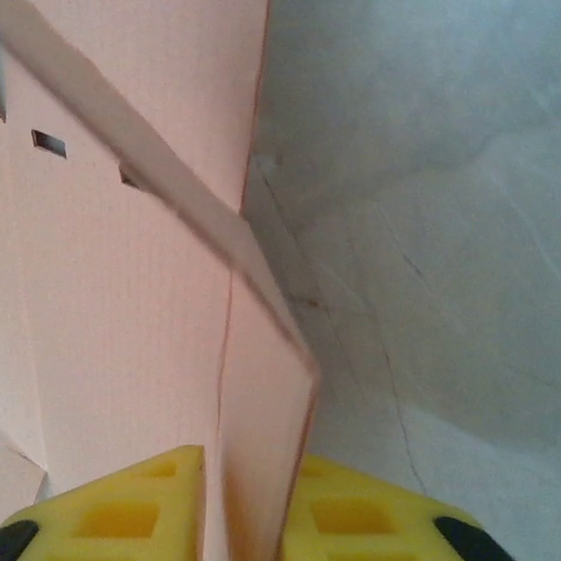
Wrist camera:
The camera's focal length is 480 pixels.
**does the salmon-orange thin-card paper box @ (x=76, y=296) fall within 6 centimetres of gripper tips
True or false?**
false

